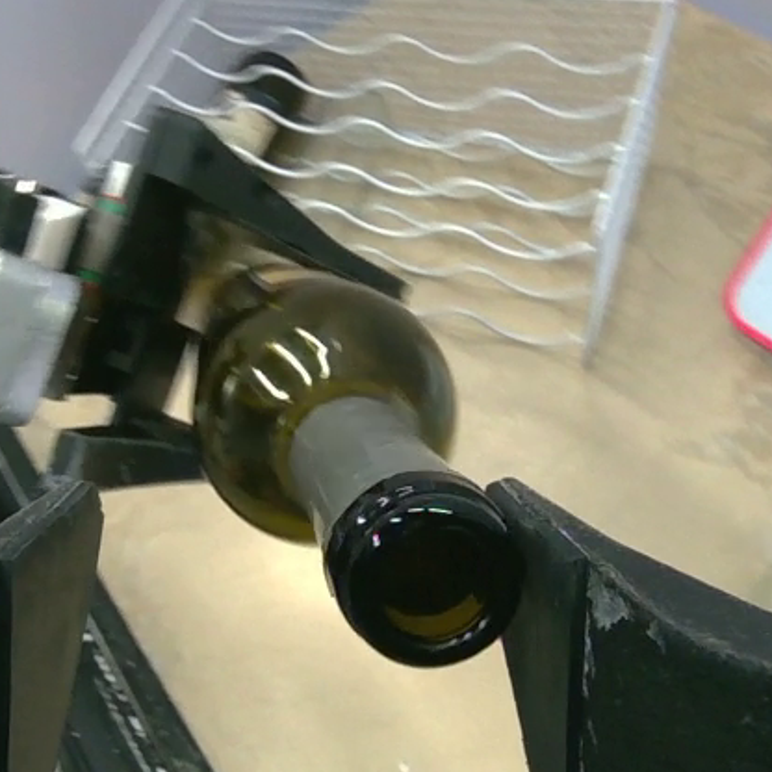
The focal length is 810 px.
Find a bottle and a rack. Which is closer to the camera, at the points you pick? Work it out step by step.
Bottle: at (325, 414), depth ≈ 18.3 cm
Rack: at (461, 179), depth ≈ 67.8 cm
Depths: 18.3 < 67.8
Closer to the camera: bottle
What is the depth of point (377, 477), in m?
0.132
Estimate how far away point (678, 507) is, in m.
0.516
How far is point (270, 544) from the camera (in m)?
0.568
